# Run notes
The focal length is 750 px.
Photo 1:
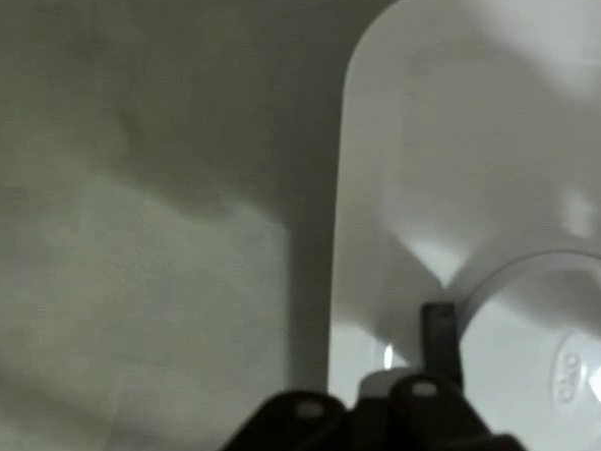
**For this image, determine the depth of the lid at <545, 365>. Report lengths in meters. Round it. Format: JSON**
{"value_m": 0.16}

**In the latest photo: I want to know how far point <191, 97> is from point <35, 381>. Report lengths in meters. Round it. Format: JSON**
{"value_m": 0.09}

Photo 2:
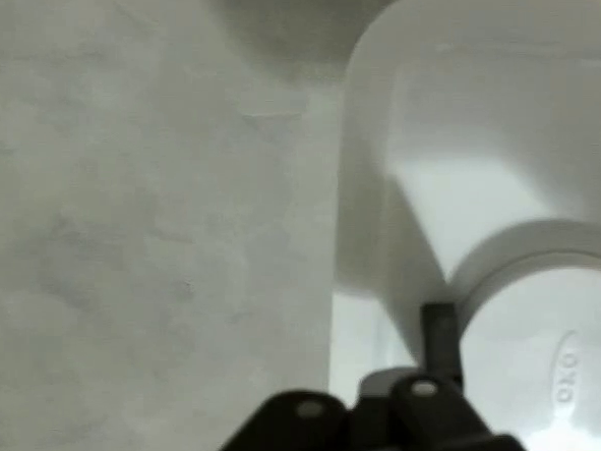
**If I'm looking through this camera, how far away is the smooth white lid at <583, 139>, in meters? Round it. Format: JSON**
{"value_m": 0.15}

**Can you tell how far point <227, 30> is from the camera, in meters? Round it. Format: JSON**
{"value_m": 0.38}

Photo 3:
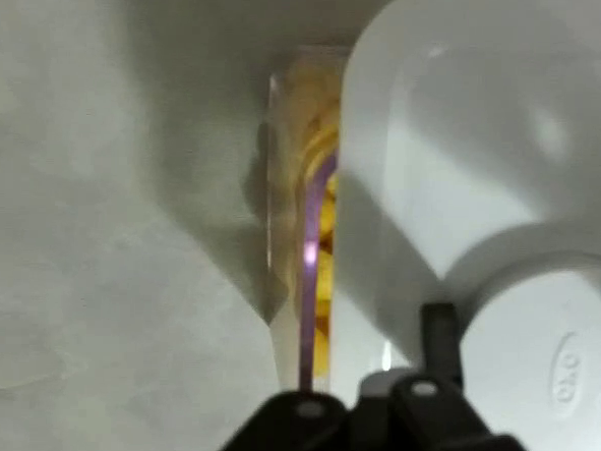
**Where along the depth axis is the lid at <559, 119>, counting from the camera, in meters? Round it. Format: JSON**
{"value_m": 0.15}

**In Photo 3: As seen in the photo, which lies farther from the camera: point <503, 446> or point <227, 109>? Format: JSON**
{"value": "point <227, 109>"}

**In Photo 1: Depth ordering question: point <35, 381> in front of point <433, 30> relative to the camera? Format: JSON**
{"value": false}

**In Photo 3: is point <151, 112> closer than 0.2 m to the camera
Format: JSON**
{"value": false}

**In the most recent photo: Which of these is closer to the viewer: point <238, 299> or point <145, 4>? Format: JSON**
{"value": "point <145, 4>"}

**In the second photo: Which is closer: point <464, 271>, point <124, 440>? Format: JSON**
{"value": "point <464, 271>"}

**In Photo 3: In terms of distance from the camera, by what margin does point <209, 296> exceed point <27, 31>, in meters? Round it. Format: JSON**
{"value_m": 0.05}

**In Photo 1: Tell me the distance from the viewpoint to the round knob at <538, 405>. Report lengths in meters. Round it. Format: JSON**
{"value_m": 0.16}

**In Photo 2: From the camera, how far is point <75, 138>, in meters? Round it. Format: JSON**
{"value_m": 0.41}

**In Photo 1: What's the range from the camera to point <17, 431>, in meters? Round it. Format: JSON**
{"value_m": 0.23}

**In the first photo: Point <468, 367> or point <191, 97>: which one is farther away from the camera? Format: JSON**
{"value": "point <191, 97>"}

